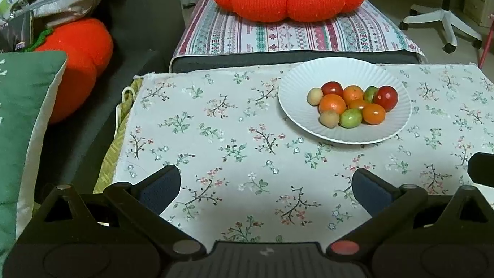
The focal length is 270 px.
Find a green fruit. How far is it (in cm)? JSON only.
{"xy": [350, 118], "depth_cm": 37.3}
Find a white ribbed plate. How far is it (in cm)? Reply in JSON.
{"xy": [300, 84], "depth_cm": 45.0}
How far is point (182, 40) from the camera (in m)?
0.567
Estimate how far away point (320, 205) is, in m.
0.307
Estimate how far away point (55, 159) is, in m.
0.317
